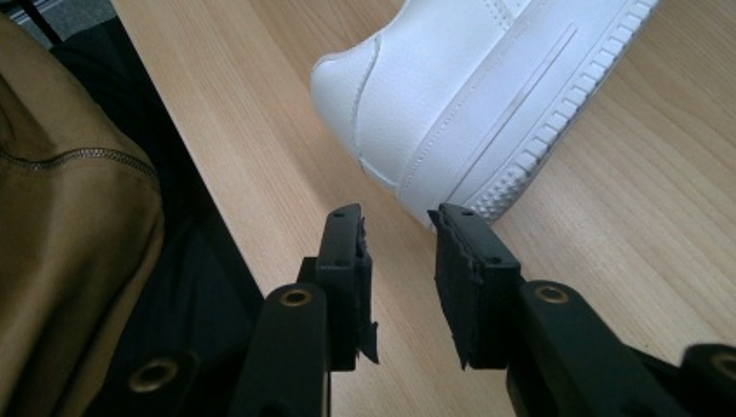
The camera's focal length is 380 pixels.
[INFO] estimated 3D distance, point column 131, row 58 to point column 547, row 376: 43.2 centimeters
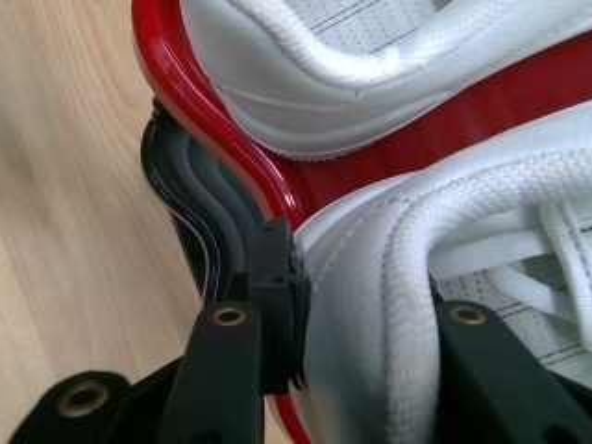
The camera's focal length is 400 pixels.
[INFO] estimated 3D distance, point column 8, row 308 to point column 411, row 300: 45.9 centimeters
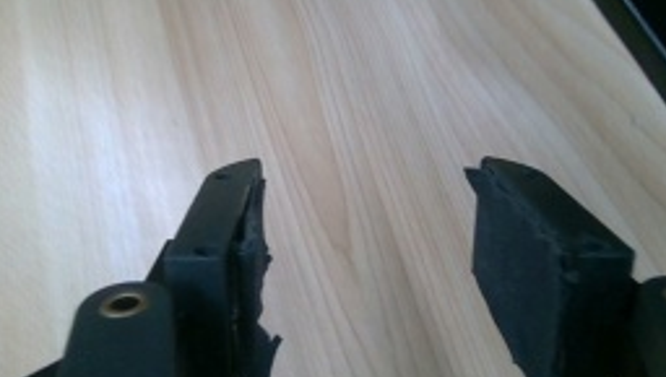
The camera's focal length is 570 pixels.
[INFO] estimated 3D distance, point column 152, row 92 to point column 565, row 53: 15.9 centimeters
